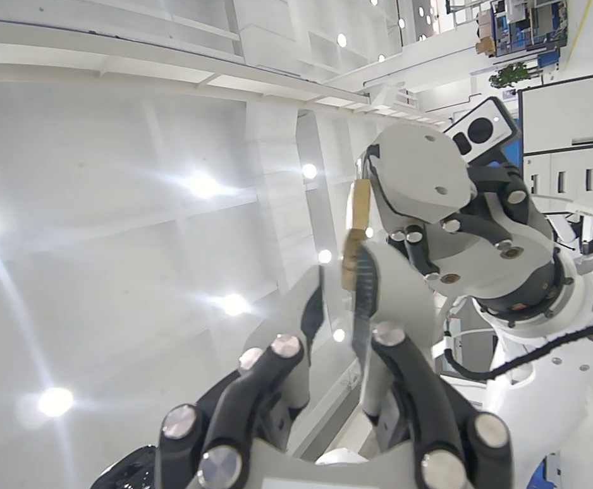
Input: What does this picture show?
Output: A robot gripper with two fingers reaches near a brass-coloured object by another white and black robot gripper, in a bright white indoor space with ceiling lights.
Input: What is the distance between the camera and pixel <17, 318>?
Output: Pixel <17, 318> has a depth from the camera of 6.8 feet.
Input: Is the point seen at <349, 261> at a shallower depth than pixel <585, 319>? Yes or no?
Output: yes
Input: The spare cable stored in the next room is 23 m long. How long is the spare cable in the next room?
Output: 23 m
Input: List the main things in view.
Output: Gripper fingers, another robot arm, brass-coloured object, ceiling lights, white cabinets, green plant
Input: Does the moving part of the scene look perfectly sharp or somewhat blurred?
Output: Somewhat blurred
